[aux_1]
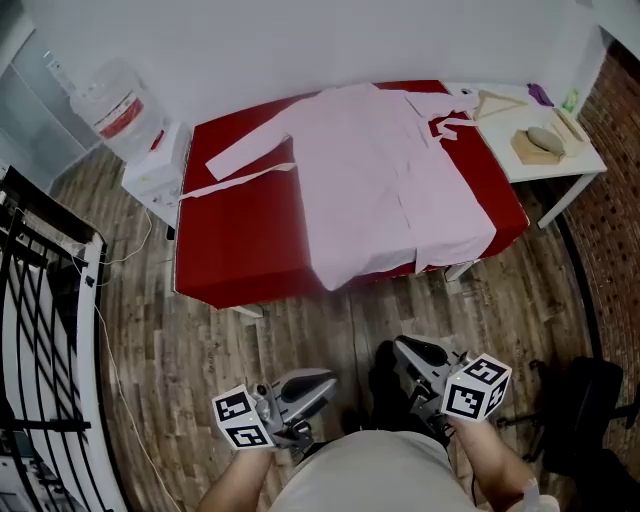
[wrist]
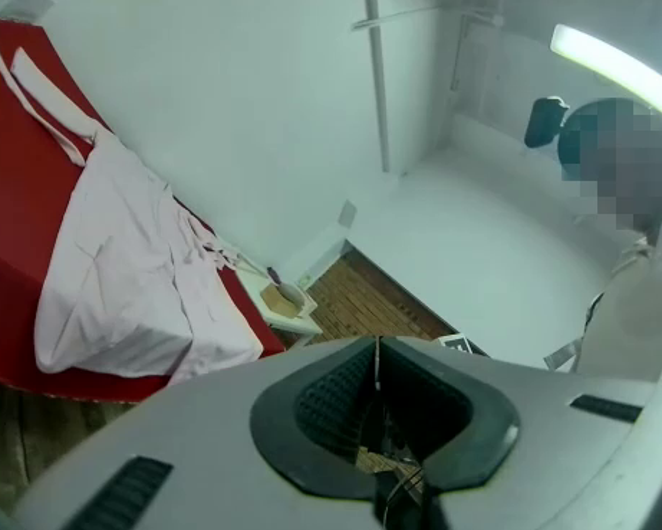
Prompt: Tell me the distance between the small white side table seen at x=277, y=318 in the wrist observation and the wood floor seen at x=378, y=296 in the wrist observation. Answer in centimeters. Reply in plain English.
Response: A straight line from the small white side table seen at x=277, y=318 in the wrist observation to the wood floor seen at x=378, y=296 in the wrist observation would be 97.4 centimetres long.

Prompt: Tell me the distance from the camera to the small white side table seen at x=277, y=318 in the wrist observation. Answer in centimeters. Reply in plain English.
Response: The depth of the small white side table seen at x=277, y=318 in the wrist observation is 101.9 centimetres.

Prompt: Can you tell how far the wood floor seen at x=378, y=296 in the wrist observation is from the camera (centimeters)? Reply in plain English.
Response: The z-distance from the camera to the wood floor seen at x=378, y=296 in the wrist observation is 176.2 centimetres.

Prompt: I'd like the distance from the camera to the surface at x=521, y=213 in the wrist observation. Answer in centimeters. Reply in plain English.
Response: The z-distance from the camera to the surface at x=521, y=213 in the wrist observation is 147.6 centimetres.

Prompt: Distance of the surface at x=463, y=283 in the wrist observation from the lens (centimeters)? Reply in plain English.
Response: The camera is separated from the surface at x=463, y=283 in the wrist observation by 145.7 centimetres.

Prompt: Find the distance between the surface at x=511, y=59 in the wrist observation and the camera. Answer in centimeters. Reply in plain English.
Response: The distance from the camera to the surface at x=511, y=59 in the wrist observation is 84.6 centimetres.

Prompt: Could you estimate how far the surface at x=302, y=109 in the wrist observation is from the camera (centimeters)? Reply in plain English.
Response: The estimated depth of the surface at x=302, y=109 in the wrist observation from the camera is 99.8 centimetres.

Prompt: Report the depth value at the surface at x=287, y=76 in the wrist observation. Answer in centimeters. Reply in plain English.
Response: From where the picture was taken, the surface at x=287, y=76 in the wrist observation is about 82.1 centimetres away.

